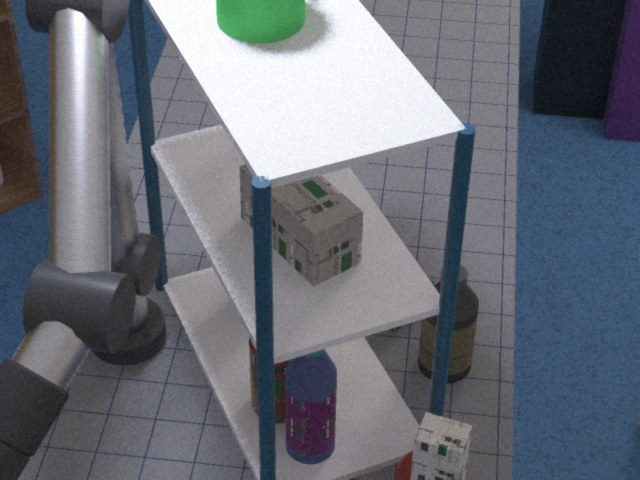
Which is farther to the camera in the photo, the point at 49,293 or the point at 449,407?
the point at 449,407

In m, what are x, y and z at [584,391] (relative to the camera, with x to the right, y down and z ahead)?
(0.556, 0.318, 2.751)

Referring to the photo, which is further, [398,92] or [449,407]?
[449,407]

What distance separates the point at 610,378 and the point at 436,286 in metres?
1.398

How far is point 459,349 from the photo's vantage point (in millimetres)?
1511

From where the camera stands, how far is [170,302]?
163.9 cm

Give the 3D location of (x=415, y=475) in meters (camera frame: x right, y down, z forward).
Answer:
(0.094, 0.231, 1.284)

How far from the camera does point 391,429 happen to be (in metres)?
1.482

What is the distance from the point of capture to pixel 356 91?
1.210 metres

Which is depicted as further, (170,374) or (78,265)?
(170,374)

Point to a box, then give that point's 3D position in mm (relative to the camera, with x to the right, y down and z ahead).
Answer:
(310, 226), at (-9, -13, 1295)

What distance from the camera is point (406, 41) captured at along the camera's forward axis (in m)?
2.090

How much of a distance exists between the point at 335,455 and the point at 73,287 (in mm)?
442

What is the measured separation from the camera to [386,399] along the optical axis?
1516 mm

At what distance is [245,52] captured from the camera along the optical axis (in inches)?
49.44

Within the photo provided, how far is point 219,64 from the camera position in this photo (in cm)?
124.0

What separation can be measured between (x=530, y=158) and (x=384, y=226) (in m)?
1.997

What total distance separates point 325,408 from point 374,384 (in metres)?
0.155
